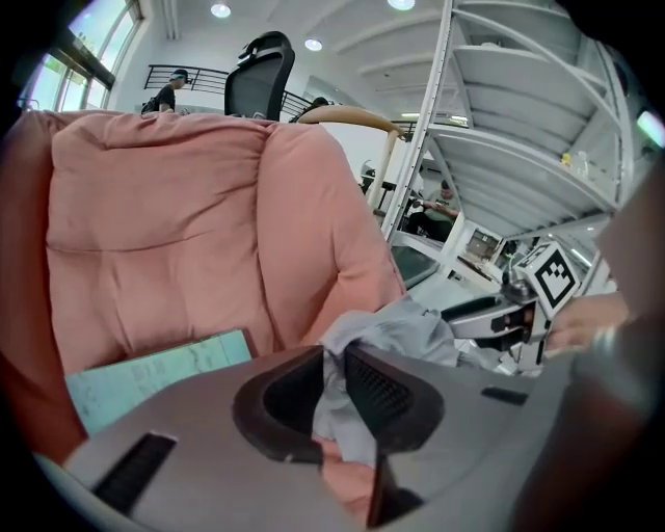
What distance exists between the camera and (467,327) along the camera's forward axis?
0.148 m

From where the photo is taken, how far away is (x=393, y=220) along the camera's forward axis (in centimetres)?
45.9

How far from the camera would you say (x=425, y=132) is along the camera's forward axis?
0.342 meters
